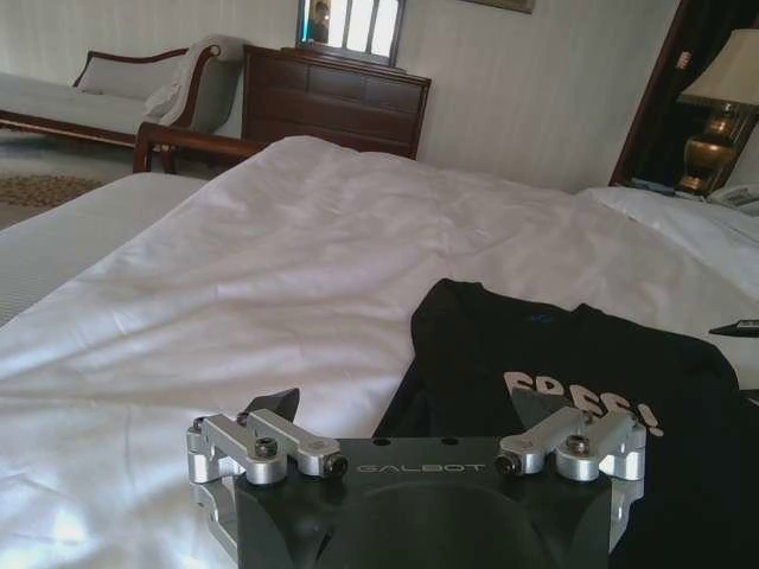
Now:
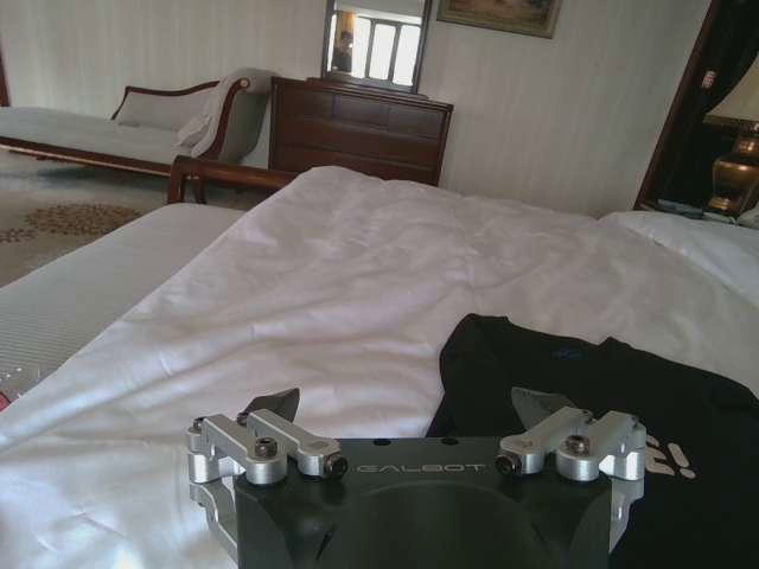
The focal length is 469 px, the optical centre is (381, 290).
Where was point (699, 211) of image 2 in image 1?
[670, 190]
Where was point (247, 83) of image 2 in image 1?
[218, 51]
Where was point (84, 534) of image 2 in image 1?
[21, 494]
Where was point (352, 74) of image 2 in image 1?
[328, 45]
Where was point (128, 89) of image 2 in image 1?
[91, 54]
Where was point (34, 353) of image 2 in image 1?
out of view
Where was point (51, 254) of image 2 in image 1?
[9, 226]
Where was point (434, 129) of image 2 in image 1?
[412, 104]
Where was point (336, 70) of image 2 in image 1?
[311, 41]
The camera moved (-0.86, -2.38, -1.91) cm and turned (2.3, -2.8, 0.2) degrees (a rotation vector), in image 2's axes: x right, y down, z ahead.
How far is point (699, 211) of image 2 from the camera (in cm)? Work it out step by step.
In image 1: (670, 190)
Lens distortion: small
Without the rotation = (670, 190) rotated by (-2.3, 2.8, -0.2) degrees = (700, 206)
Shift in y = 206 - 211 = -5 px, too small to triangulate
Estimated depth ~ 222.0 cm
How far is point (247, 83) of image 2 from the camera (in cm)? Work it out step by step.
In image 1: (218, 51)
Lens distortion: small
Without the rotation = (218, 51) rotated by (-2.3, 2.8, -0.2) degrees = (245, 78)
Shift in y = 78 - 83 = -5 px, too small to triangulate
Estimated depth ~ 267.4 cm
